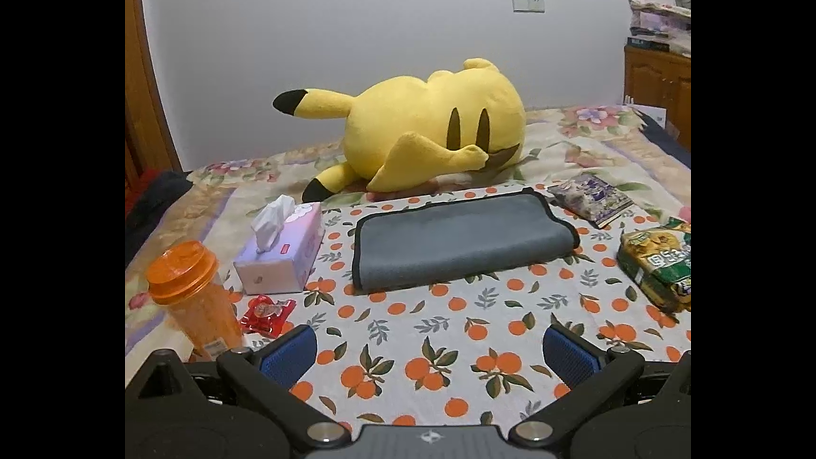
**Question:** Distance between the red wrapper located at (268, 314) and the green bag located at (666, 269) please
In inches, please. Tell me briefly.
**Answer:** Just about 19.2 inches.

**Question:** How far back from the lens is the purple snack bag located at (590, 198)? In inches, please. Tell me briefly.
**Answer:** Roughly 20.5 inches.

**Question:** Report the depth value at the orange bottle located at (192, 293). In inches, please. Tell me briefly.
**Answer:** Roughly 11.2 inches from the viewpoint.

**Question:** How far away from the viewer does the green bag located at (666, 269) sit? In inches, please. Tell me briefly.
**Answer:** Looks like 13.2 inches.

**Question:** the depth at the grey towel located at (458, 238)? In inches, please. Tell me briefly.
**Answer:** It's about 19.2 inches away.

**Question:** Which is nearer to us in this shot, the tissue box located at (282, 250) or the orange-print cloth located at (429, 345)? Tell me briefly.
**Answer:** the orange-print cloth

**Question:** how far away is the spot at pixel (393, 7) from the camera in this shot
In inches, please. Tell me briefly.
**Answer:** Maybe 57.4 inches.

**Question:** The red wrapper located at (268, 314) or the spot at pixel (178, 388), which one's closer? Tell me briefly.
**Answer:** The spot at pixel (178, 388) is the nearer one.

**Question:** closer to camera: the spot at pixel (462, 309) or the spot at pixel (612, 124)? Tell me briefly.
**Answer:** The spot at pixel (462, 309).

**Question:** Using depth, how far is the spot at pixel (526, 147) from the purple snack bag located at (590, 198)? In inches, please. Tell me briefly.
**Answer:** Just about 14.7 inches.

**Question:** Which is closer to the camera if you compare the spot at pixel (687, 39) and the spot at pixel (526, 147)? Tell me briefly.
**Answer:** It looks like the spot at pixel (526, 147) is nearer.

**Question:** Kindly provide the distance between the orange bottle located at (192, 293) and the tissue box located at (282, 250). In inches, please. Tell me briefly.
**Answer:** Close to 6.5 inches.

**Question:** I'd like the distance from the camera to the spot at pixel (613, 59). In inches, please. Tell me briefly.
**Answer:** It's roughly 62.9 inches from the lens.

